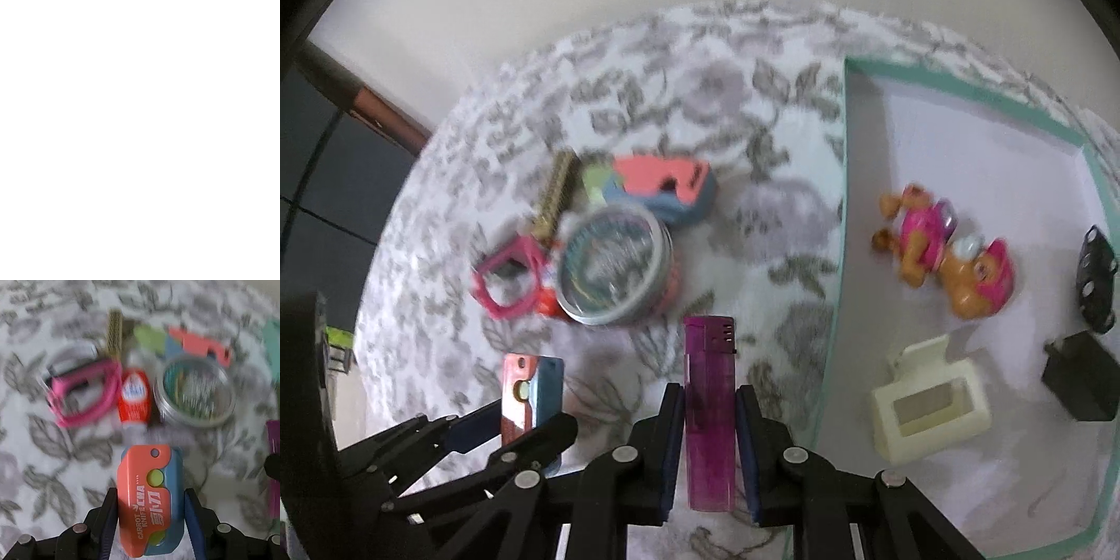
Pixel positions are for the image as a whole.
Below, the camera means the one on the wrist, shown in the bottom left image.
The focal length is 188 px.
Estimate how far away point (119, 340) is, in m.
0.159
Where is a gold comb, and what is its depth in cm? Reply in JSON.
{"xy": [114, 330], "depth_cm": 16.0}
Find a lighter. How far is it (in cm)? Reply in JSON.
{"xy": [277, 499], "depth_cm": 12.1}
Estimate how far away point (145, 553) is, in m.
0.102
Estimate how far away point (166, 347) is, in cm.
16.4
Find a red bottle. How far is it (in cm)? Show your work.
Pixel: (135, 400)
Endpoints: (119, 396), (150, 396)
Apparent size = 150 - 119 = 31 px
True size ≈ 2.5 cm
Depth = focal length × true size / apparent size = 188 × 2.5 / 31 = 15.2 cm
